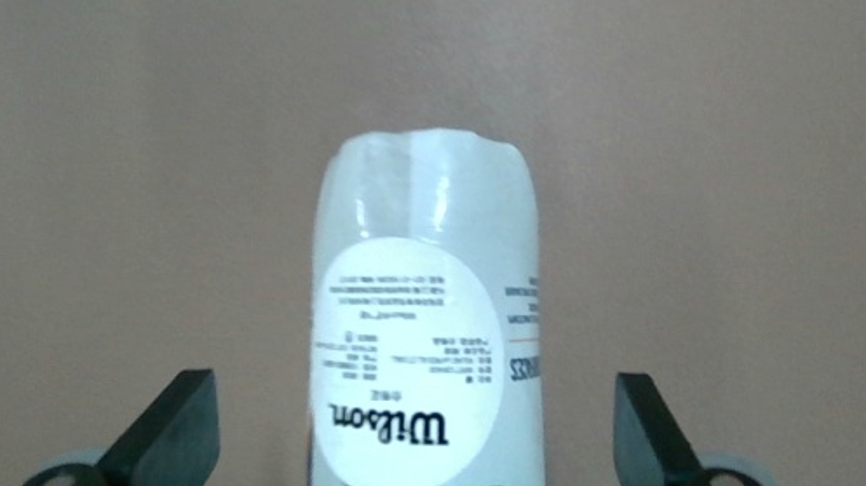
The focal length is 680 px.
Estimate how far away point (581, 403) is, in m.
0.26
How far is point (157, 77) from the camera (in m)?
0.29
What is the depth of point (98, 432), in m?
0.26
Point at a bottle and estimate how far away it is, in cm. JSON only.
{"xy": [427, 472], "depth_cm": 18.2}
